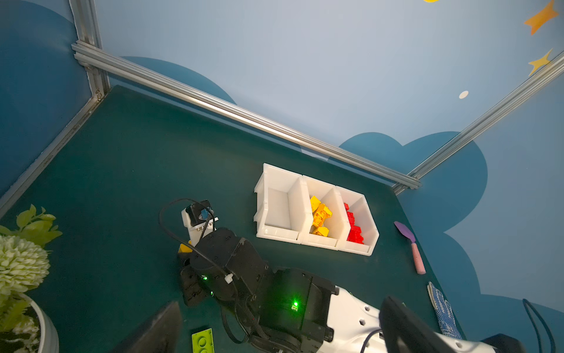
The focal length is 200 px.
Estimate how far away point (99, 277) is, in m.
0.318
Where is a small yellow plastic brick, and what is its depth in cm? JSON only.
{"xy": [322, 231], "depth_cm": 54.3}
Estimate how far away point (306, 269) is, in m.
0.492
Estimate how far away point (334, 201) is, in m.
0.579
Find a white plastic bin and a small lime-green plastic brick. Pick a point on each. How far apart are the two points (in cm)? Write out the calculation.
White plastic bin: at (283, 217), depth ≈ 54.8 cm
Small lime-green plastic brick: at (202, 339), depth ≈ 32.9 cm
Gap in the image plane ≈ 21.4 cm
Depth gap = 54.8 - 32.9 = 21.9 cm
Distance = √(gap in the image plane² + depth gap²) = √(21.4² + 21.9²) = 30.6 cm
